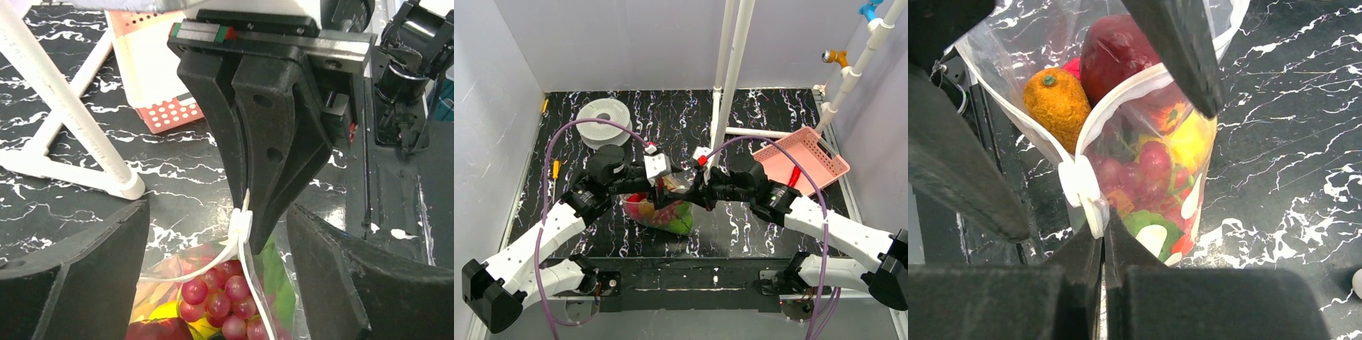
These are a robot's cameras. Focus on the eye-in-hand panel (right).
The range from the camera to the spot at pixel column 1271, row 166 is 35.3 cm.
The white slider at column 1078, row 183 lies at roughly 10.3 cm from the camera.
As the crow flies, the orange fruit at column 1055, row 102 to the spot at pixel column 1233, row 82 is 27.7 cm.
